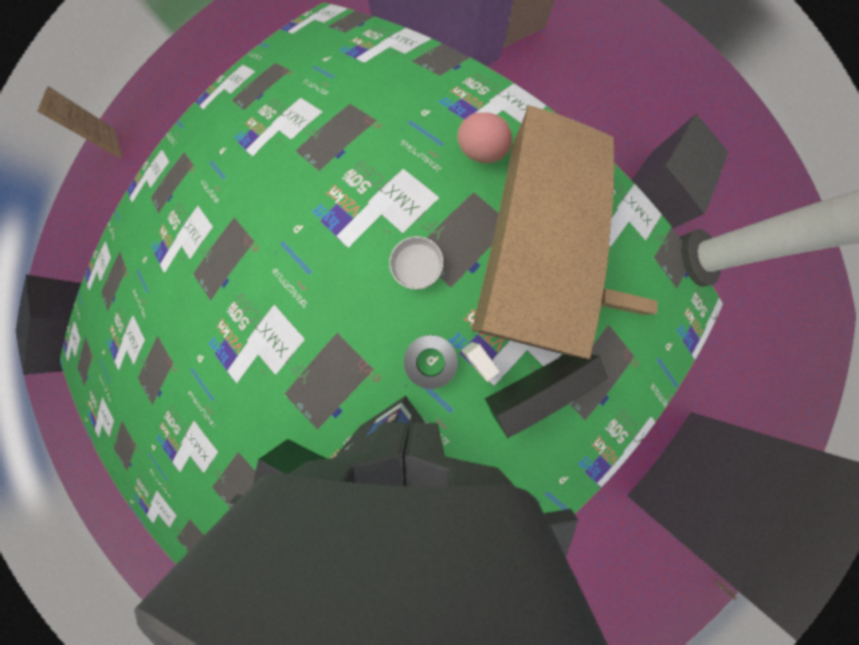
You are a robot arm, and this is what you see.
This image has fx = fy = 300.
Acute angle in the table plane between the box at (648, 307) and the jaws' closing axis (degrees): 8
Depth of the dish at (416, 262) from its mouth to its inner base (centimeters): 1.7
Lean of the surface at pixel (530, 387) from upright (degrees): 0
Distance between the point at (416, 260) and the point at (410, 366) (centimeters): 12.1
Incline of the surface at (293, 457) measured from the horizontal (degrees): 90
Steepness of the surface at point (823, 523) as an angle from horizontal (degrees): 90
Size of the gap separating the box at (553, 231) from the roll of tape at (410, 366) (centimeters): 2.8
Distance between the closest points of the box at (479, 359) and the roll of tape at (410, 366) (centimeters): 0.7
